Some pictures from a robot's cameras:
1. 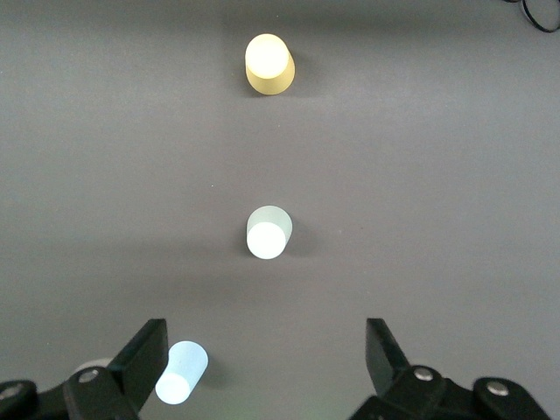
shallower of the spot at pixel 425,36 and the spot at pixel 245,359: the spot at pixel 425,36
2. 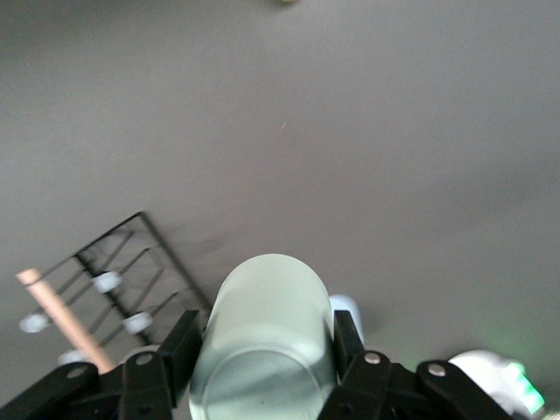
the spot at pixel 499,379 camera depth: 57.0 centimeters
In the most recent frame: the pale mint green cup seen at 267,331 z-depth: 12.4 centimeters
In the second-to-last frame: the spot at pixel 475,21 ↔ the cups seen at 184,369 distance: 71.6 centimeters
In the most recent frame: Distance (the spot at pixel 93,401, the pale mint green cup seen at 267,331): 5.8 centimeters
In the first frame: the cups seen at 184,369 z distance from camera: 55.9 centimeters
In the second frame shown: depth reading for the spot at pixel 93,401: 10.1 centimeters
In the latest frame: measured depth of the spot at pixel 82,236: 53.6 centimeters
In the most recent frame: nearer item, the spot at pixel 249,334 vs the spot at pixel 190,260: the spot at pixel 249,334
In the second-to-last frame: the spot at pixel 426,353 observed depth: 61.7 centimeters
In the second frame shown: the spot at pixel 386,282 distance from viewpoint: 57.0 centimeters
